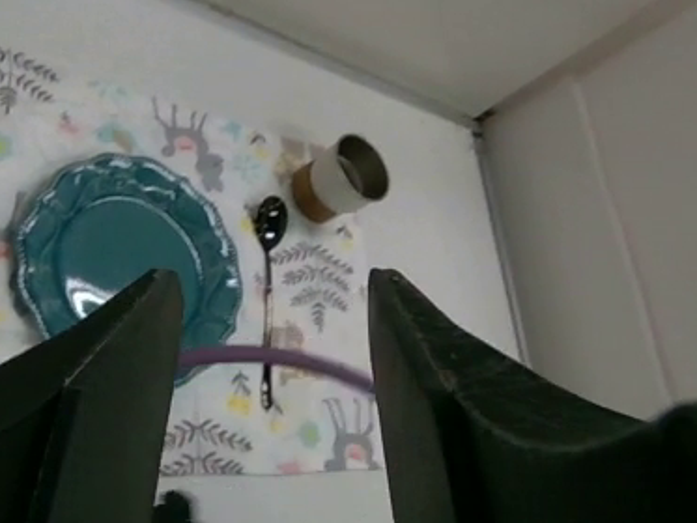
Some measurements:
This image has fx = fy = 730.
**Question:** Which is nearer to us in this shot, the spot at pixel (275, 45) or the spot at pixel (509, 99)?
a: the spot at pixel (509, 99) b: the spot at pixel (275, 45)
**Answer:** b: the spot at pixel (275, 45)

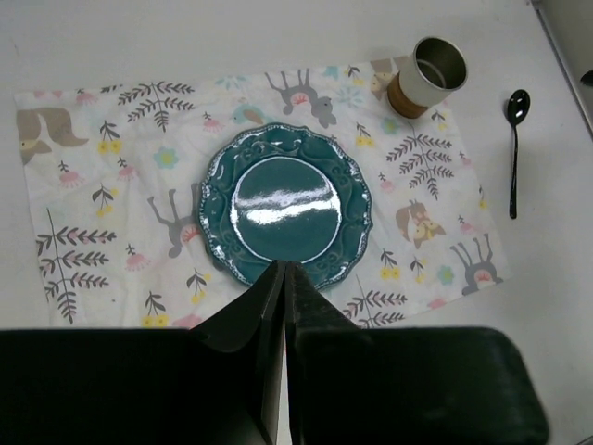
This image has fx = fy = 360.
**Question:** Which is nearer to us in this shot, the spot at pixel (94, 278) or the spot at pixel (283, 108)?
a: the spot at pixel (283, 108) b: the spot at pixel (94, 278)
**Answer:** b: the spot at pixel (94, 278)

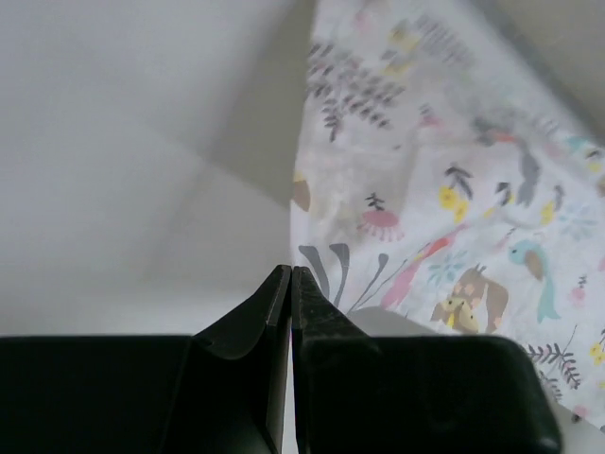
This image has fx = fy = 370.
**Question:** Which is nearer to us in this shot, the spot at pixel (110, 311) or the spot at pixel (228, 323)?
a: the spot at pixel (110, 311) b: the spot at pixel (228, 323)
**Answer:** b: the spot at pixel (228, 323)

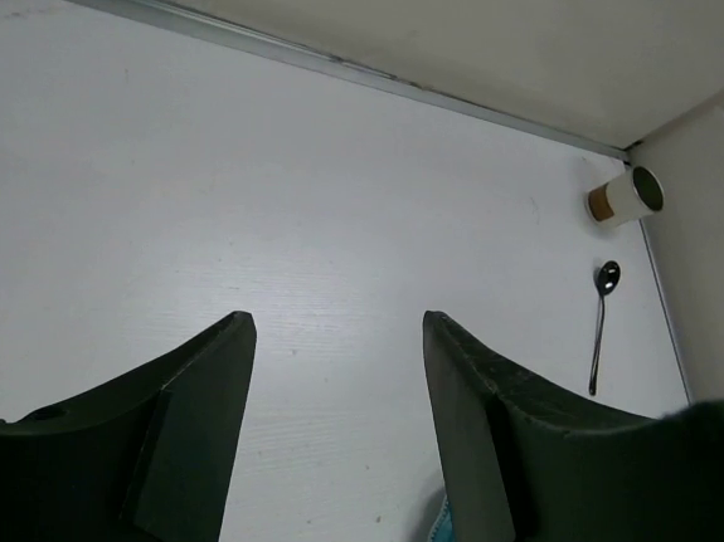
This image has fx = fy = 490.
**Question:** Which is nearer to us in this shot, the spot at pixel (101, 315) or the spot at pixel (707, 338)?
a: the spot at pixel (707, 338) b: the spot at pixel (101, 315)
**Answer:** b: the spot at pixel (101, 315)

